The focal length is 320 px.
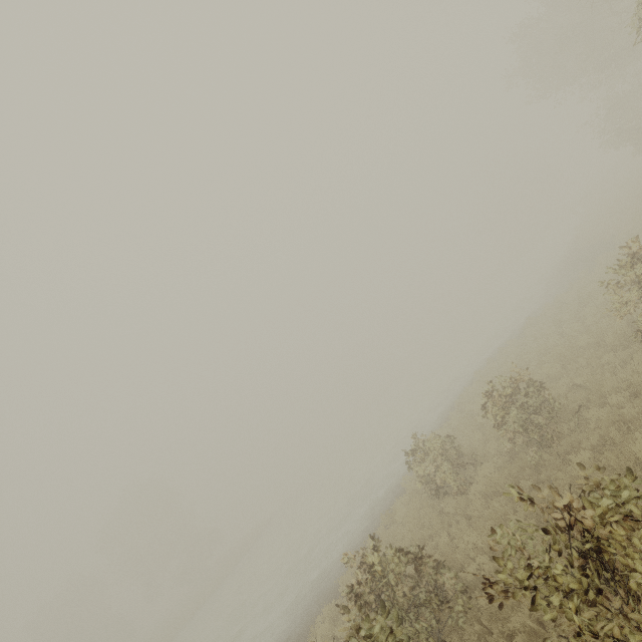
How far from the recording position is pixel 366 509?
16.8m

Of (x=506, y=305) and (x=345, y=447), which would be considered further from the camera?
(x=345, y=447)

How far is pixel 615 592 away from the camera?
10.1 feet

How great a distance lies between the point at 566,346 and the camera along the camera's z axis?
1151cm

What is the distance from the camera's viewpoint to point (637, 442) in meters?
5.74

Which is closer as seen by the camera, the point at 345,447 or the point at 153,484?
the point at 345,447

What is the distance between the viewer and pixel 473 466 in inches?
418

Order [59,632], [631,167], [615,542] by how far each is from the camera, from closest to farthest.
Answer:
[615,542]
[631,167]
[59,632]

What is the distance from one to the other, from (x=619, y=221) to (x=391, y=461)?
21.6m

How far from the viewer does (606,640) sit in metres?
2.72

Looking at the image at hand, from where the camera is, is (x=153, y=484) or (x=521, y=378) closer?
(x=521, y=378)

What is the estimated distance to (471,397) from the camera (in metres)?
16.0

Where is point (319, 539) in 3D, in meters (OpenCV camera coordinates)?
(-0.09, 13.29, 19.55)

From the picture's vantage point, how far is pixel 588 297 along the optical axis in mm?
13516

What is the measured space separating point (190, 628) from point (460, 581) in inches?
1352

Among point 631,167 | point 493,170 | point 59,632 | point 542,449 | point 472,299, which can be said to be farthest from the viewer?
point 472,299
